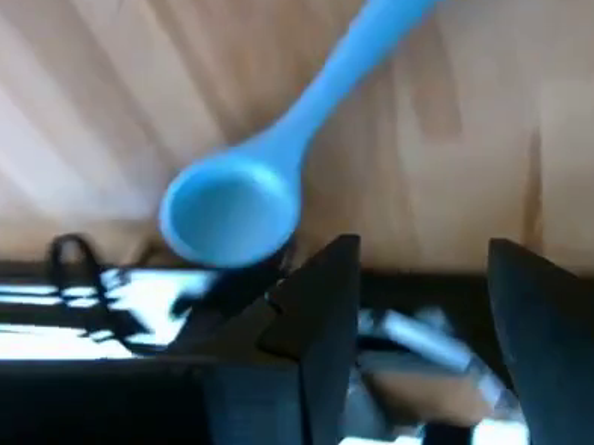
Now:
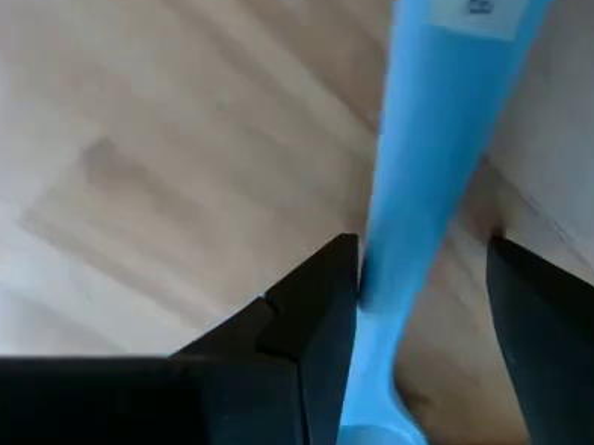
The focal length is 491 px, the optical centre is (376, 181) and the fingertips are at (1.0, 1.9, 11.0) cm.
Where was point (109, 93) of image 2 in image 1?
out of view
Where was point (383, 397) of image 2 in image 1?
[287, 166]
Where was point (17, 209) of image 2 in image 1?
out of view
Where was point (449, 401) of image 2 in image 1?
[330, 205]
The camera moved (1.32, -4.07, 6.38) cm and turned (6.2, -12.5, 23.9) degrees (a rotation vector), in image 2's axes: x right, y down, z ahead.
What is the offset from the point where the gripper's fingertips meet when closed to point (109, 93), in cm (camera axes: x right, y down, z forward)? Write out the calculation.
Match in image 1: out of view, so can't triangulate
Depth by eye ≈ 9.1 cm
Right of the camera = (x − centre x) × depth / focal length = (109 − 376) × 9.1 / 491 = -4.9 cm
Down from the camera = (y − centre y) × depth / focal length = (93 − 181) × 9.1 / 491 = -1.6 cm
Offset = (right, down, depth) − fingertips = (-4.9, -1.6, 9.1) − (1.0, 1.9, 11.0) = (-5.9, -3.5, -1.9) cm
Would closing now pinch that exact spot? no
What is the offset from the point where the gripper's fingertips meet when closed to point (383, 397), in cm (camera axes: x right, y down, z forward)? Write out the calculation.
Match in image 1: (287, 166)
Lens distortion: small
Without the rotation = (287, 166) rotated by (-6.2, 12.5, -23.9) degrees = (404, 233)
Parallax in y = 233 − 397 = -164 px
Pixels from centre = 233 − 181 = 52 px
Depth = (focal length × move down − pixels from centre × move ahead) / parallax = (491 × (-4.07) − 52 × 6.38) / (-164) = (-1998.37 − 331.76) / (-164) = -2330.13 / (-164) = 14.2 cm
Right of the camera = (x − centre x) × depth / focal length = (383 − 376) × 14.2 / 491 = 0.2 cm
Down from the camera = (y − centre y) × depth / focal length = (397 − 181) × 14.2 / 491 = 6.2 cm
Offset = (right, down, depth) − fingertips = (0.2, 6.2, 14.2) − (1.0, 1.9, 11.0) = (-0.8, 4.3, 3.2) cm
Would closing now pinch that exact spot? no
